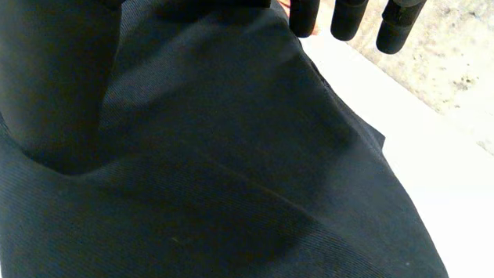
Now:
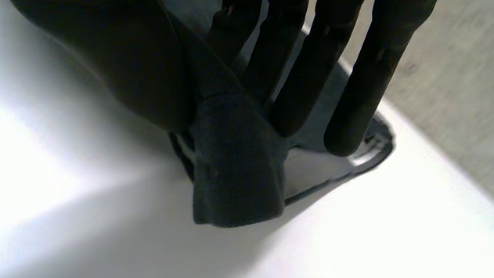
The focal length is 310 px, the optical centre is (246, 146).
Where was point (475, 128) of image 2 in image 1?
out of view
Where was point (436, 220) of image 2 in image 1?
out of view
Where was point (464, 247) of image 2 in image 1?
out of view
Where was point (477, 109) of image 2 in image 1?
out of view
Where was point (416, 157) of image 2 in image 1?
[485, 175]
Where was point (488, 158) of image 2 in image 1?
out of view
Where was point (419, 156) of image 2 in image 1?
[488, 173]
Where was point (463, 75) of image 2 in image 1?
out of view
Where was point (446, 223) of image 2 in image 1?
out of view
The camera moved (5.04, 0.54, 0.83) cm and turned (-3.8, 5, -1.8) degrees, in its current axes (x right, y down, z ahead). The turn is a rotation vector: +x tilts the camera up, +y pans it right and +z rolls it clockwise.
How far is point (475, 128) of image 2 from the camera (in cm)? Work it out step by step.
Match in image 1: out of view, so can't triangulate
Depth ≈ 55.3 cm
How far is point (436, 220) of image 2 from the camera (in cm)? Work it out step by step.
Match in image 1: out of view, so can't triangulate
Depth ≈ 36.0 cm
